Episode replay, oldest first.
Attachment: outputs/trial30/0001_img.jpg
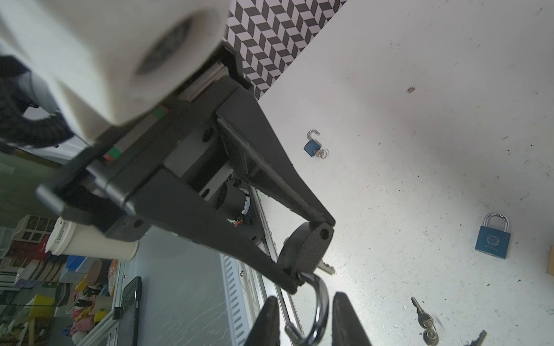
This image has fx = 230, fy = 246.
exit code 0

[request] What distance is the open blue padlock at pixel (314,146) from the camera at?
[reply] 423 millimetres
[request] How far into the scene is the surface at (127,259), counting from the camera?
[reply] 746 millimetres
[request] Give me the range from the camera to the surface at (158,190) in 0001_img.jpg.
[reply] 92 millimetres
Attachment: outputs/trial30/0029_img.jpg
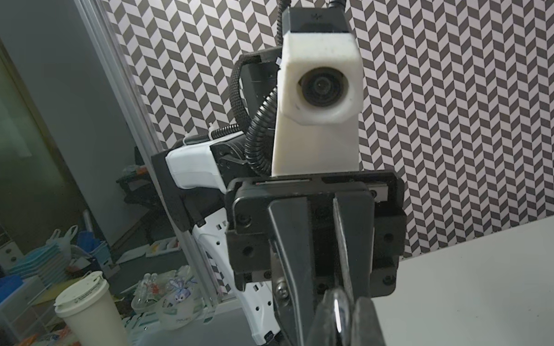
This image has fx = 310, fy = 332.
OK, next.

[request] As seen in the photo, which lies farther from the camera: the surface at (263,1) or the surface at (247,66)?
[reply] The surface at (263,1)
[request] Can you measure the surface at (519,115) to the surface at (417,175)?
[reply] 266 millimetres
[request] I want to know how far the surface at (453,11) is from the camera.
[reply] 557 millimetres
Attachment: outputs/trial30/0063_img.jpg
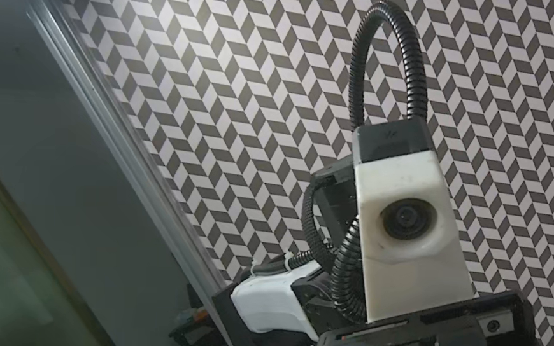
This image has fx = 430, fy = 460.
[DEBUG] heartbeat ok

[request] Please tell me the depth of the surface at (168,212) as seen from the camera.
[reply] 783 millimetres
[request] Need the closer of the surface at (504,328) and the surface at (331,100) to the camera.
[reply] The surface at (504,328)
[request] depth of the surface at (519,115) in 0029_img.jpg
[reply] 605 millimetres
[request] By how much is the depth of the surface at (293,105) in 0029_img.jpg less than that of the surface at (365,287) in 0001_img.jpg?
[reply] 150 millimetres
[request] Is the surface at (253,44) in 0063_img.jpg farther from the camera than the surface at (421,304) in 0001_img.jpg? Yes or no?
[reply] Yes
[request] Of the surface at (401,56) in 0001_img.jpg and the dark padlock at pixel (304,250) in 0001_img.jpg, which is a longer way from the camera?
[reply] The surface at (401,56) in 0001_img.jpg
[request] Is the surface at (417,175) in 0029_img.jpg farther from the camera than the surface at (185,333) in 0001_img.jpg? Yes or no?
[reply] Yes
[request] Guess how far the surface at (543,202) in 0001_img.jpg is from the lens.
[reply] 202 millimetres
